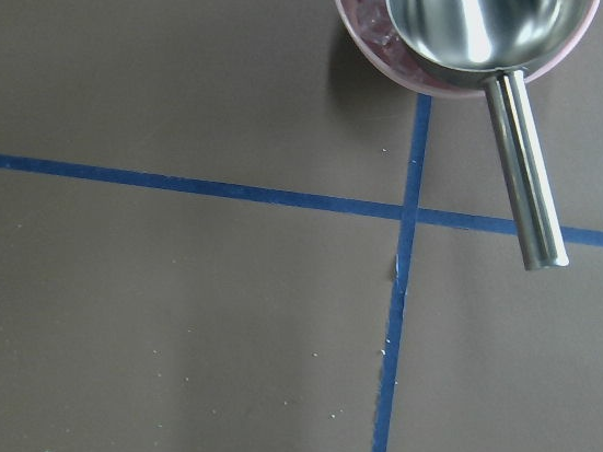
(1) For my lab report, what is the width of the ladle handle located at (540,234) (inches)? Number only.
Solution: 0.7
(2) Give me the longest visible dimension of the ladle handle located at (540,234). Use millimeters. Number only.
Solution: 94
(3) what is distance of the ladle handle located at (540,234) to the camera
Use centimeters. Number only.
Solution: 23.1
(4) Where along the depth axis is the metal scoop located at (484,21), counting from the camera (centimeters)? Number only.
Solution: 26.1
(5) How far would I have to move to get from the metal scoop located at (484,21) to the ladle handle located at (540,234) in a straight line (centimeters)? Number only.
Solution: 11.4
